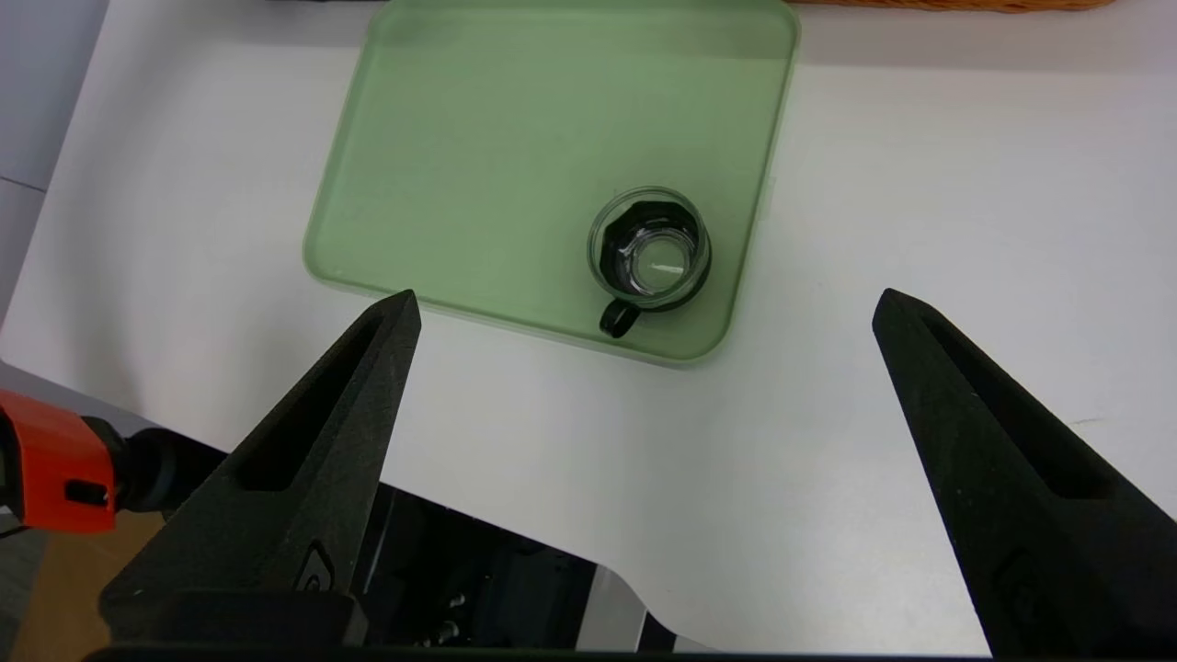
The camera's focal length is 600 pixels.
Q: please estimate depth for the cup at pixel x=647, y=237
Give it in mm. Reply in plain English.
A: The estimated depth of the cup at pixel x=647, y=237 from the camera is 418 mm.
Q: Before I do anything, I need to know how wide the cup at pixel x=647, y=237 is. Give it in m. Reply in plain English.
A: In reality, the cup at pixel x=647, y=237 is 0.08 m wide.
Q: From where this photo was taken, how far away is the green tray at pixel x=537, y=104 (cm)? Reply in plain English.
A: In camera coordinates, the green tray at pixel x=537, y=104 has a depth of 48 cm.
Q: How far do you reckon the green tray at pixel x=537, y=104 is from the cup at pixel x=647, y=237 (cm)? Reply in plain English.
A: A string stretched from the green tray at pixel x=537, y=104 to the cup at pixel x=647, y=237 would measure 16 cm.
